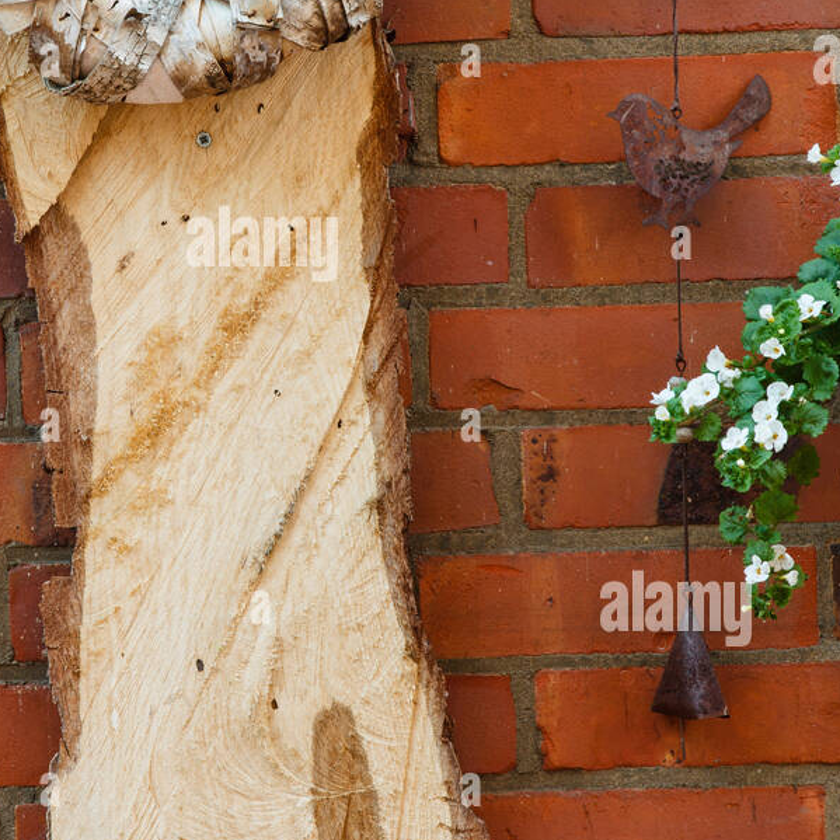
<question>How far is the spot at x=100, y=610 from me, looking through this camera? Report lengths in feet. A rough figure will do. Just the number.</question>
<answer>4</answer>
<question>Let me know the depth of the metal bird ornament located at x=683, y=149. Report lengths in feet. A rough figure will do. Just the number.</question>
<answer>4</answer>
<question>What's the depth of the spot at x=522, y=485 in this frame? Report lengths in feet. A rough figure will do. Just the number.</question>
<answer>4</answer>
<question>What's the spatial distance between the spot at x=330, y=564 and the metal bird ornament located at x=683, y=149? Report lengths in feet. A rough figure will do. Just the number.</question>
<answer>1</answer>
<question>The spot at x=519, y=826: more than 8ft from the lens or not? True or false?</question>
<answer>False</answer>
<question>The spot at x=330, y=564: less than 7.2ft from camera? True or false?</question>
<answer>True</answer>
